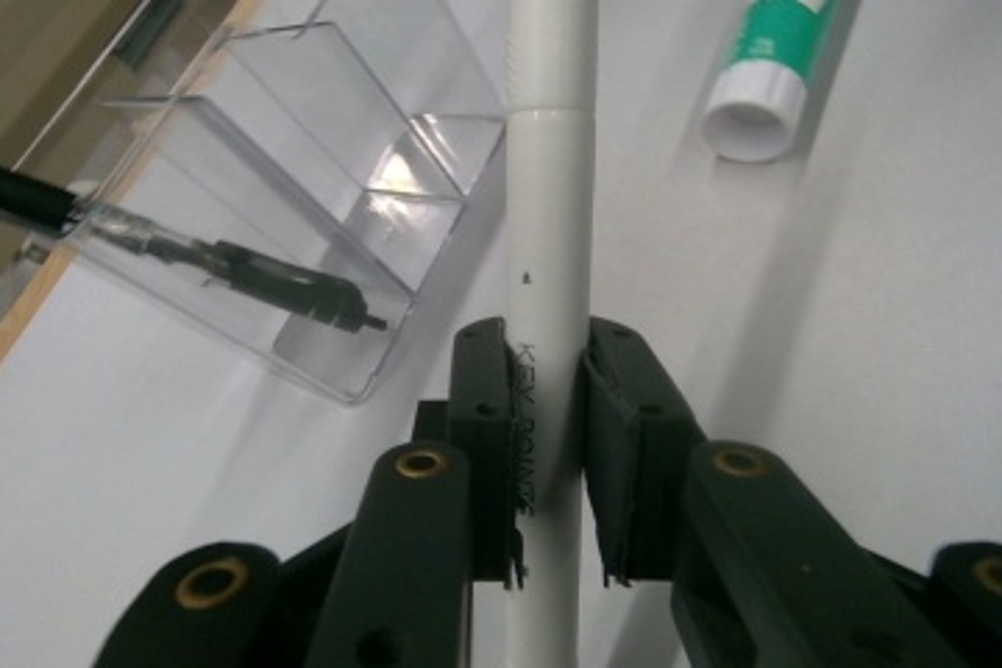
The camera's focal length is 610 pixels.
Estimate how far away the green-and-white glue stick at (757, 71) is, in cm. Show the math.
Physical span: about 2.2 cm
Edges: (729, 62), (809, 88)
Span in pixels = sqrt((809 - 729)^2 + (88 - 62)^2) = 84 px
Distance from the camera = focal length * physical span / span in pixels = 610 * 2.2 / 84 = 16.0 cm
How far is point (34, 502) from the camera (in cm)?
26.5
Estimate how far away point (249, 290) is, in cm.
15.8
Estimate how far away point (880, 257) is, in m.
0.15
